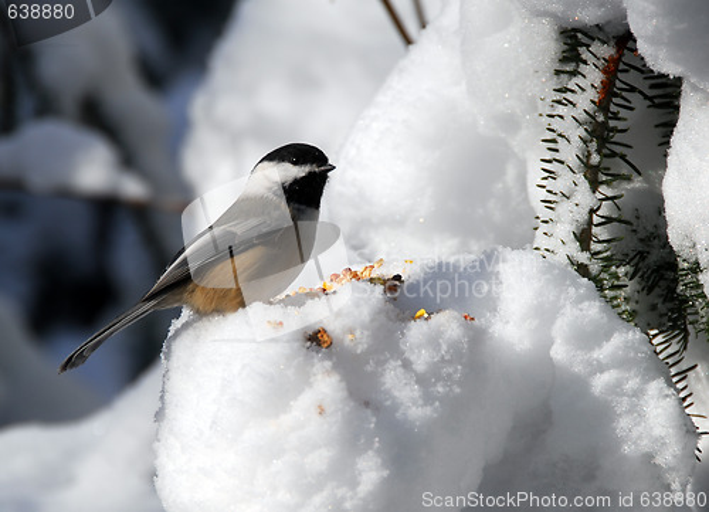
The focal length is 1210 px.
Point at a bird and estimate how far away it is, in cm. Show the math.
Pixel: (240, 246)
Edges: (58, 370), (333, 166)
Apparent size = √((333 − 58)² + (370 − 166)²) = 342 px
Actual size ≈ 12.8 cm
Depth = focal length × actual size / apparent size = 1210 × 12.8 / 342 = 45.3 cm
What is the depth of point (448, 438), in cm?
31.6
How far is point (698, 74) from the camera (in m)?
0.326
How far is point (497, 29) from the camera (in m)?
0.382
